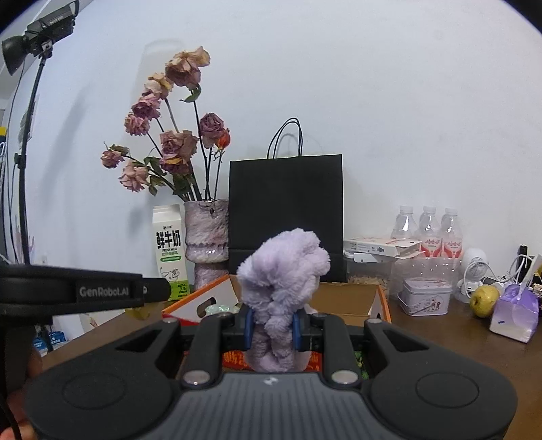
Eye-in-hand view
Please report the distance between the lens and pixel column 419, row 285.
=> 46.3 centimetres.
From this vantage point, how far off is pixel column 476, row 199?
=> It's 49.3 centimetres away.
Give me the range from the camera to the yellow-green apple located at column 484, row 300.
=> Estimated at 36.9 centimetres.
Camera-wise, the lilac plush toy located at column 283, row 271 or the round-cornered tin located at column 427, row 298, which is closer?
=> The lilac plush toy is closer.
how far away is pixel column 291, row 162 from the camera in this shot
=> That's 51.0 centimetres.
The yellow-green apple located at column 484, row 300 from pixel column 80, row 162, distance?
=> Best guess: 146.3 centimetres.
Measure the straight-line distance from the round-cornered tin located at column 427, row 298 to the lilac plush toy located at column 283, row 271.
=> Estimated: 47.0 centimetres.
